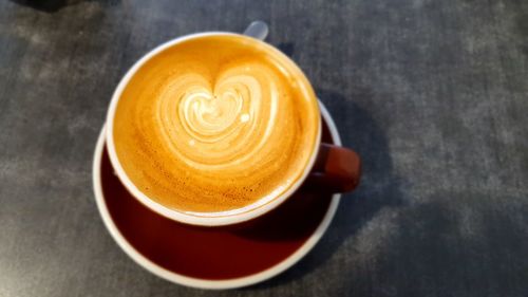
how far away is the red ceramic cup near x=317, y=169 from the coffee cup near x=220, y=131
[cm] 5.0 cm
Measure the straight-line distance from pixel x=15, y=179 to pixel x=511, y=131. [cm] 27.7 cm
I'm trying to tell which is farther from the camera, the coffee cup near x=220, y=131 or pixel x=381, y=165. Pixel x=381, y=165
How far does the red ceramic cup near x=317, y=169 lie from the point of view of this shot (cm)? 33.8 cm
